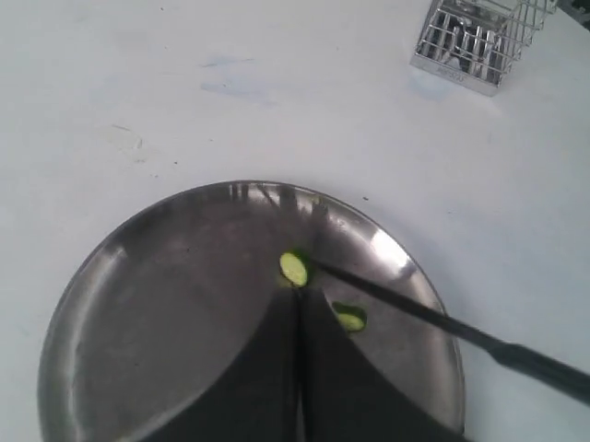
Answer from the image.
What's the range from the camera to point (363, 361)?
(A) 8.2 centimeters
(B) 4.1 centimeters
Answer: A
Which object lies further away from the lens, point (345, 416) or the knife at (443, 323)?
(A) the knife at (443, 323)
(B) point (345, 416)
Answer: A
So how far away from us is point (351, 135) in this picture?
(A) 82.5 centimeters
(B) 45.7 centimeters
(C) 148.7 centimeters
Answer: B
Would you say point (205, 207) is behind point (359, 34), depth-wise, from the camera's view?
(A) Yes
(B) No
Answer: B
Relative to the camera, is point (362, 147) nearer than point (525, 58)?
(A) Yes
(B) No
Answer: A
How far do you reckon point (363, 361) is from the knife at (443, 323)?
(A) 27.5 centimeters
(B) 60.2 centimeters
Answer: A
